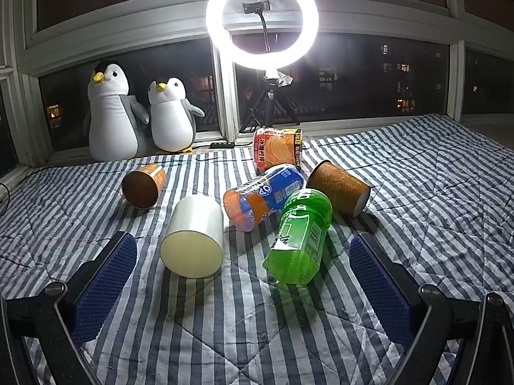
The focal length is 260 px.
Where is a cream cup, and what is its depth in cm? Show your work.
Position in the image: (193, 238)
Edge pixels: (164, 234), (224, 236)
Apparent span = sqrt((224 - 164)^2 + (236 - 234)^2) = 60 px
Actual span ≈ 7.0 cm
Depth = focal length * actual span / apparent span = 260 * 7.0 / 60 = 30.3 cm
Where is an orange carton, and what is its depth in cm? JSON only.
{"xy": [279, 149], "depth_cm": 53.3}
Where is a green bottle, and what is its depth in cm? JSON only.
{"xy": [300, 238], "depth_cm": 27.0}
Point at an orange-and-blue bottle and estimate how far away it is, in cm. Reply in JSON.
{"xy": [261, 195], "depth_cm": 37.4}
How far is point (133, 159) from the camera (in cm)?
68.0
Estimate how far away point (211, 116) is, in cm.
82.8
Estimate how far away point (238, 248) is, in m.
0.350
